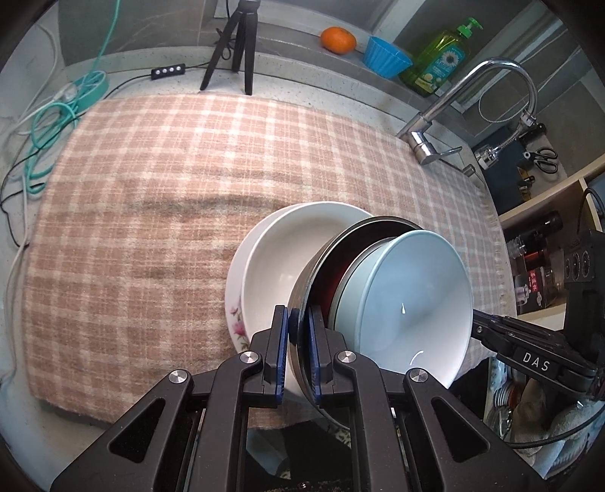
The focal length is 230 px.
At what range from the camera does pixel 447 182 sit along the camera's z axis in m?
0.415

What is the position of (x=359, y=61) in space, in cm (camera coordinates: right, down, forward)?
(13.6, -42.7, 37.9)

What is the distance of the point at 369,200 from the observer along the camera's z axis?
30.4 cm

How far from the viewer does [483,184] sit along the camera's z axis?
0.489 m

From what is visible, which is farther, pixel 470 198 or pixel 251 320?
pixel 470 198

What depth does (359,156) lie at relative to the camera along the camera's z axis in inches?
12.91

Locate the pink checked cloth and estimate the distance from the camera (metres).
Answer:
[151, 189], 0.207 metres

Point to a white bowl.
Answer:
[279,265]

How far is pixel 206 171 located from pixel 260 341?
0.211 m

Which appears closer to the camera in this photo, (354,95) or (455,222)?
(455,222)

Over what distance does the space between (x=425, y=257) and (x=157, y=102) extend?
380 millimetres

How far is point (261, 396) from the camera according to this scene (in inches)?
2.55

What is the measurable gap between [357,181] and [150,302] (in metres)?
0.289

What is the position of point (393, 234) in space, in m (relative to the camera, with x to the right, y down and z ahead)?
(0.063, -0.012, 0.146)

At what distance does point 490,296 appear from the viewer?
0.376 m

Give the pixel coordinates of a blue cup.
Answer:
(385, 56)

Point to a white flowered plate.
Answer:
[236, 313]

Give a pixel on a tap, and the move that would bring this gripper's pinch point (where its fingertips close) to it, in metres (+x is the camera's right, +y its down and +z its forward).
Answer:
[416, 131], offset (0.229, -0.267, 0.234)

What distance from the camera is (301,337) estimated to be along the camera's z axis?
4.27 inches

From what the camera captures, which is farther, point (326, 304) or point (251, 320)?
point (251, 320)

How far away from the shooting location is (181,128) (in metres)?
0.242

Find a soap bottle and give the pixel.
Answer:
(438, 64)

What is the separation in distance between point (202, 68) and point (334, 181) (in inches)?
14.63
